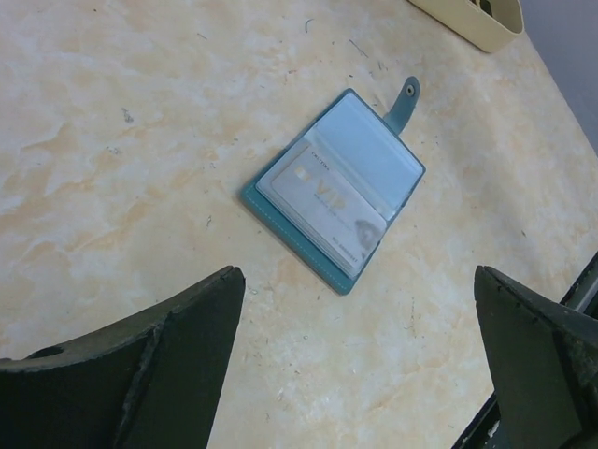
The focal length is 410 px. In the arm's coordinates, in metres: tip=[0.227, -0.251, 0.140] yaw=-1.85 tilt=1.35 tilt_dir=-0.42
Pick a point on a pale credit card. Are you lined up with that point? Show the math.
Pale credit card: pixel (313, 187)
Where the gripper would land if it went straight down: (250, 332)
Offset right in the picture ≈ 0.030 m
Offset up in the picture ≈ 0.103 m
Picture right, in the arm's axes = (cos(yaw), sin(yaw)) = (cos(-1.85), sin(-1.85)) = (-0.276, -0.961)
Picture up, in the arm's axes = (-sin(yaw), cos(yaw)) = (0.961, -0.276)
Move = offset right × picture right + offset up × picture up = 0.030 × (-0.276, -0.961) + 0.103 × (0.961, -0.276) = (0.091, -0.057) m
New position = tip + move = (0.227, -0.251) + (0.091, -0.057) = (0.318, -0.308) m
Distance to move = √(0.091² + (-0.057)²) = 0.107 m
Lined up (within 0.02 m)? 0.107 ≥ 0.02, so no
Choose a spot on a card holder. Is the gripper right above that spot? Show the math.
Card holder: pixel (348, 150)
Where the gripper would land if it went straight down: (250, 332)
Offset right in the picture ≈ 0.060 m
Offset up in the picture ≈ 0.148 m
Picture right, in the arm's axes = (cos(yaw), sin(yaw)) = (cos(-1.85), sin(-1.85)) = (-0.276, -0.961)
Picture up, in the arm's axes = (-sin(yaw), cos(yaw)) = (0.961, -0.276)
Move = offset right × picture right + offset up × picture up = 0.060 × (-0.276, -0.961) + 0.148 × (0.961, -0.276) = (0.126, -0.099) m
New position = tip + move = (0.227, -0.251) + (0.126, -0.099) = (0.353, -0.350) m
Distance to move = √(0.126² + (-0.099)²) = 0.160 m
Lined up (within 0.02 m)? 0.160 ≥ 0.02, so no
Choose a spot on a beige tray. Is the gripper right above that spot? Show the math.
Beige tray: pixel (489, 32)
Where the gripper would land if it went straight down: (250, 332)
Offset right in the picture ≈ 0.236 m
Offset up in the picture ≈ 0.368 m
Picture right, in the arm's axes = (cos(yaw), sin(yaw)) = (cos(-1.85), sin(-1.85)) = (-0.276, -0.961)
Picture up, in the arm's axes = (-sin(yaw), cos(yaw)) = (0.961, -0.276)
Move = offset right × picture right + offset up × picture up = 0.236 × (-0.276, -0.961) + 0.368 × (0.961, -0.276) = (0.289, -0.328) m
New position = tip + move = (0.227, -0.251) + (0.289, -0.328) = (0.516, -0.579) m
Distance to move = √(0.289² + (-0.328)²) = 0.437 m
Lined up (within 0.02 m)? 0.437 ≥ 0.02, so no
